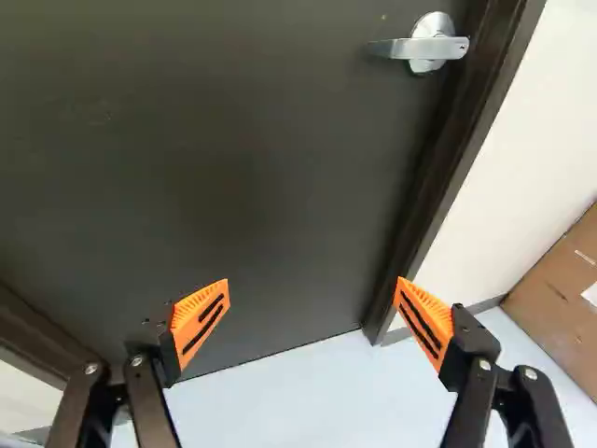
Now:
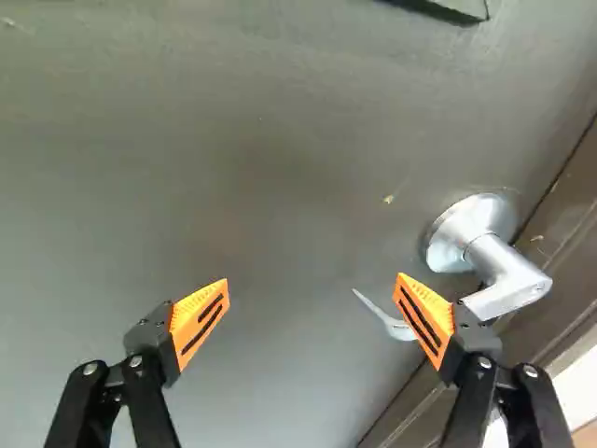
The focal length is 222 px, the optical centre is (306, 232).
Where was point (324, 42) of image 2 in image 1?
out of view
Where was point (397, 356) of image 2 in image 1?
[398, 163]
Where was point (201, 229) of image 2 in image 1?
[287, 41]
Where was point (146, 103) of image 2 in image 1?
out of view
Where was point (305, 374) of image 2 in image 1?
[342, 181]
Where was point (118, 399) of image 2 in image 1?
on the gripper
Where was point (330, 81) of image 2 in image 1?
out of view
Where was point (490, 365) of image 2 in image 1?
on the gripper
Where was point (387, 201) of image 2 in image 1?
[381, 16]
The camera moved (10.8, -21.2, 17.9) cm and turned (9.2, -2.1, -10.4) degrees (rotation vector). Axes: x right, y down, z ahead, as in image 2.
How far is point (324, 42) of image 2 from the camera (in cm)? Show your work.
In image 1: out of view, so can't triangulate
Estimated depth ≈ 11.9 cm
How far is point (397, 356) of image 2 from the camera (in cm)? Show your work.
In image 1: (398, 163)
Lens distortion: small
Corrected for the turn = (398, 163) rotated by (-9.2, 2.1, 10.4) degrees = (412, 218)
Disparity in y = 218 - 356 = -138 px
Pixels from centre = 218 - 232 = -14 px
Depth = (focal length × move down - pixels from centre × move ahead) / disparity = (222 × (-21.2) - (-14) × 17.9) / (-138) = (-4706.4 - (-250.6)) / (-138) = -4455.8 / (-138) = 32.3 cm
